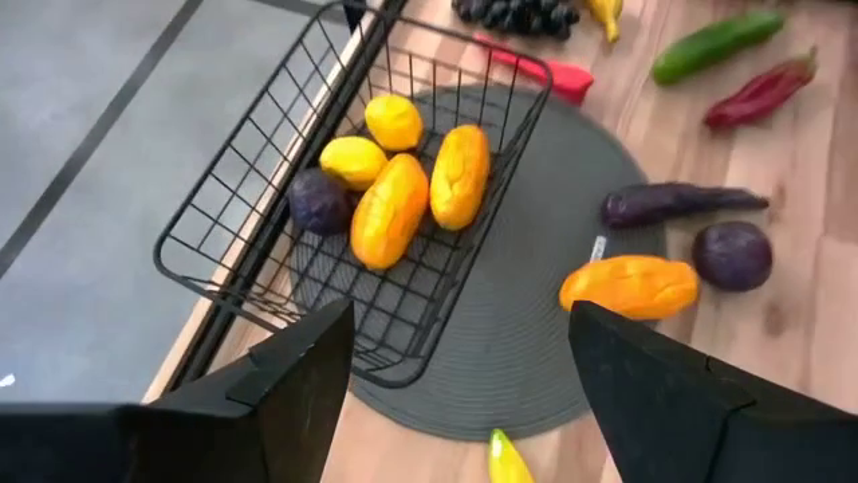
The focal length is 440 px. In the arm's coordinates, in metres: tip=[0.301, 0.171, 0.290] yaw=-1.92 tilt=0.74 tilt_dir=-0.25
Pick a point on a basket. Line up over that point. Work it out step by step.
Basket: at (351, 201)
Where the gripper would land: (474, 392)
Gap right in the picture ≈ -0.112 m
Gap up in the picture ≈ 0.173 m
Picture right, in the arm's axes = (cos(yaw), sin(yaw)) = (cos(-1.92), sin(-1.92)) = (-0.342, -0.940)
Picture up, in the arm's axes = (-sin(yaw), cos(yaw)) = (0.940, -0.342)
Move = gap right · picture right + gap up · picture up = -0.112 · (-0.342, -0.940) + 0.173 · (0.940, -0.342) = (0.201, 0.046) m
Goal = tip + move = (0.301, 0.171) + (0.201, 0.046) = (0.502, 0.217) m
Length of the move = √(0.201² + 0.046²) = 0.206 m
Lined up before moving (within 0.02 m)? 0.206 ≥ 0.02, so no
